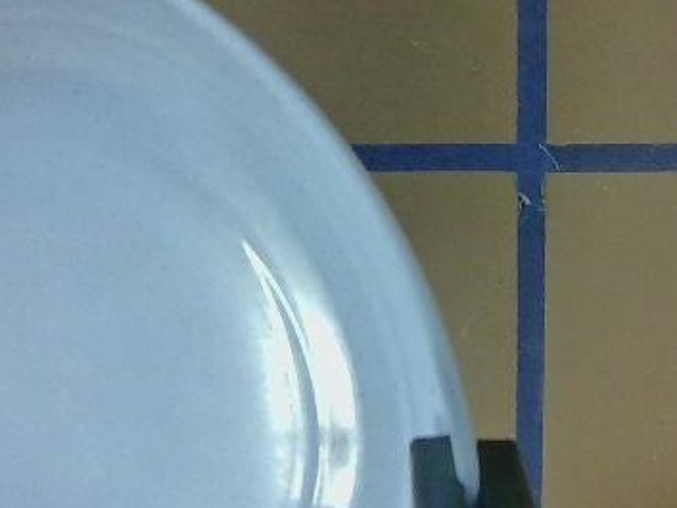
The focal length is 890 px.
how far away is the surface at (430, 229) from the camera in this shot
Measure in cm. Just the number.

31.3

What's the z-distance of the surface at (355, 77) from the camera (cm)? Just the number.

29.9

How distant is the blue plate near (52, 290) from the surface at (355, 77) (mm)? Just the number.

139

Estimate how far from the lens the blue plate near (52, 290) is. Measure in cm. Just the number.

19.8

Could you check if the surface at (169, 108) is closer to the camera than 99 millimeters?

no

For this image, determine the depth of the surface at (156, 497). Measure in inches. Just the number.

8.0

